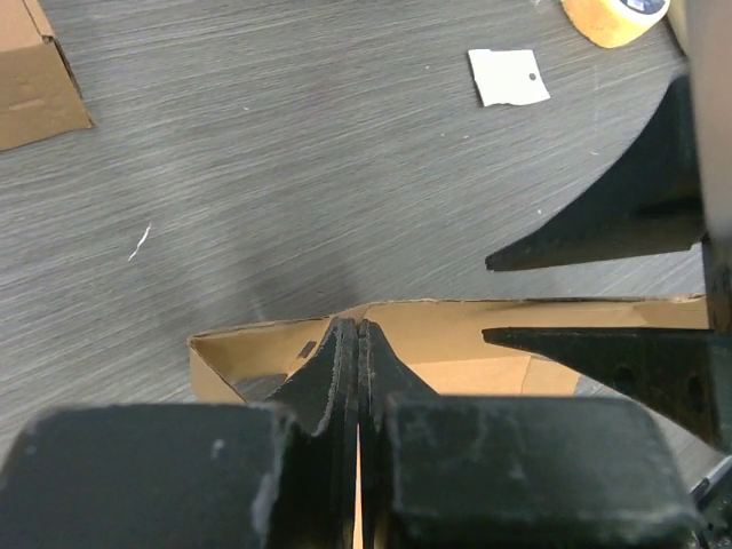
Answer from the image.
What is the remaining forward travel for the fingers to reach the white paper scrap seen at (507, 77) (m)? 0.297 m along the approach axis.
What is the projected distance from the fingertips to the cardboard seen at (41, 105) along the approach direction (m)? 0.139 m ahead.
Align with the white paper scrap seen at (507, 77): left or right? My answer: right.
Does the cardboard seen at (41, 105) lie left or right of the jaws? That's left.
